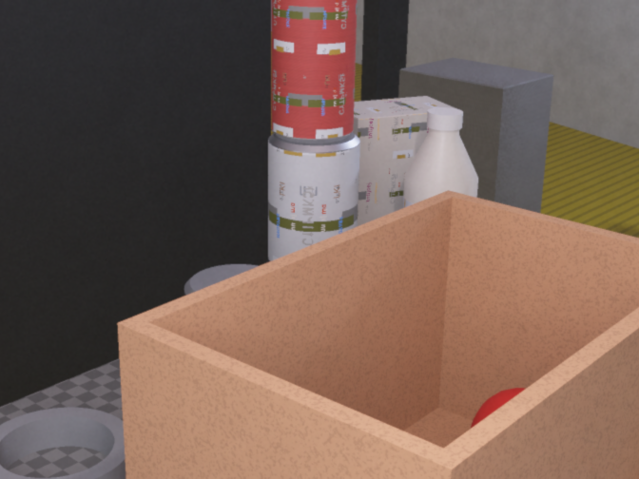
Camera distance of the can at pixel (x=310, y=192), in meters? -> 0.817 m
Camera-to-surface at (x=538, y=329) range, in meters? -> 0.708 m
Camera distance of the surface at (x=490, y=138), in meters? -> 2.939 m
